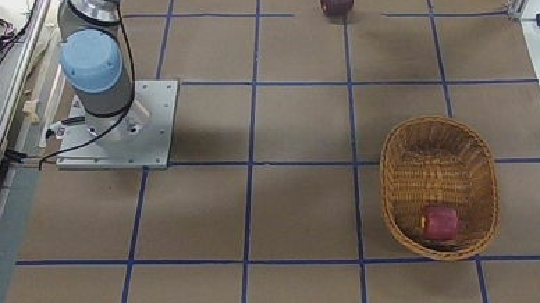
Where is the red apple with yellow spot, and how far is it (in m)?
(439, 224), 1.008 m
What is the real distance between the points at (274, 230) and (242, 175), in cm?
15.4
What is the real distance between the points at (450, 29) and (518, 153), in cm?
41.7
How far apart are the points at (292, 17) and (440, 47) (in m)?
0.41
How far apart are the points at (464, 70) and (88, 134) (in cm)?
93.5
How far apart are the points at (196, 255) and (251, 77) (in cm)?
49.4
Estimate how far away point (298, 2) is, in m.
1.45
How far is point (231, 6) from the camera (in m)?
1.44
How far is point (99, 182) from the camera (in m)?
1.15
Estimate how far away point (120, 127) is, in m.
1.16
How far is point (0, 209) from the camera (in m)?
2.04
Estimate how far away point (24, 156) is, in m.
2.16
